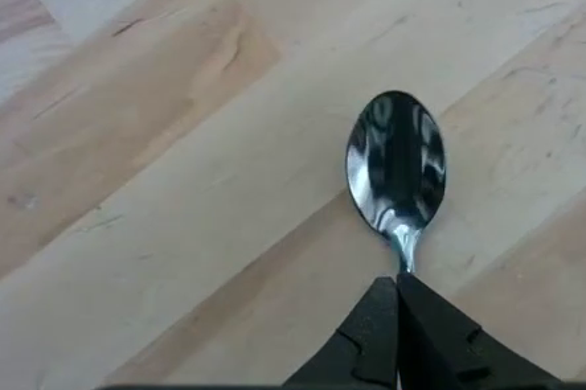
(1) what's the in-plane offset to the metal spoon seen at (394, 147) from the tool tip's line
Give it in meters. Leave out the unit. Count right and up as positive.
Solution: 0.002, 0.033
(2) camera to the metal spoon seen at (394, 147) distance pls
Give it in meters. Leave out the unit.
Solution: 0.120
